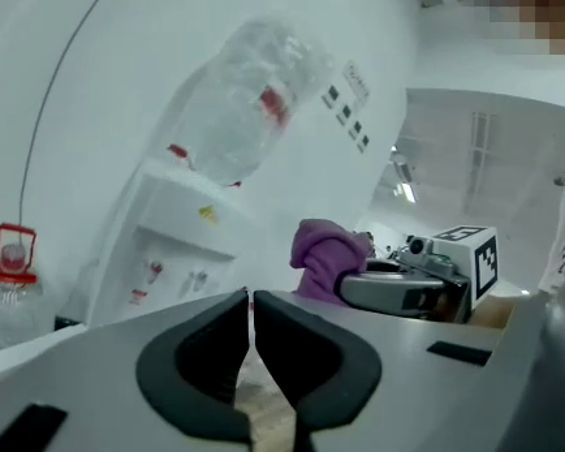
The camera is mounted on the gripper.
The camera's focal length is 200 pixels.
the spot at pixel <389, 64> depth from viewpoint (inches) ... 39.7
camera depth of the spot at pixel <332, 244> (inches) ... 6.6
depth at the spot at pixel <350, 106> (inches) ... 35.7
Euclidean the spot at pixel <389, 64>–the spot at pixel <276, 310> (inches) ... 63.6
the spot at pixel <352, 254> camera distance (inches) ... 6.6
